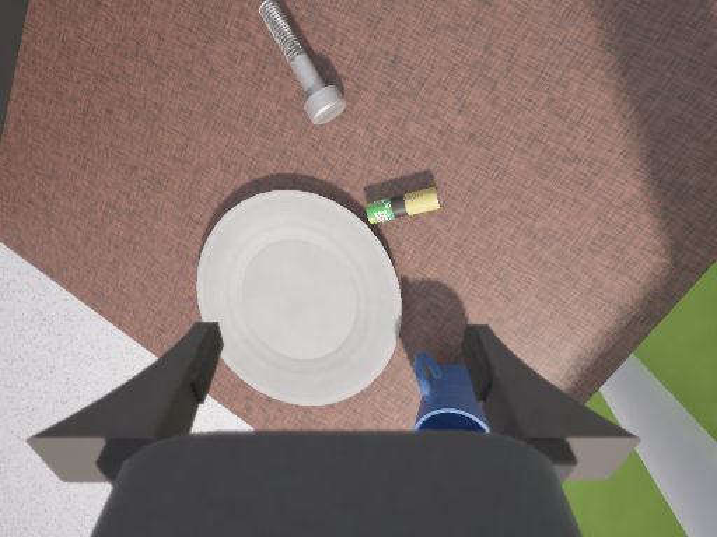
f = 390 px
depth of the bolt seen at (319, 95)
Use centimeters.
It's 36.1 centimeters away.
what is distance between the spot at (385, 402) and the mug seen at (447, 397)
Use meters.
Approximately 0.114 meters.
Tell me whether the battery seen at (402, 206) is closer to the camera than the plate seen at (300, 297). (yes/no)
Yes
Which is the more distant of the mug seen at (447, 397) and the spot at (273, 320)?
The spot at (273, 320) is further.
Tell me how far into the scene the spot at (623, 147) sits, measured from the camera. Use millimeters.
333 millimeters.
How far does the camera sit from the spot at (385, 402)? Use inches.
That's 17.5 inches.
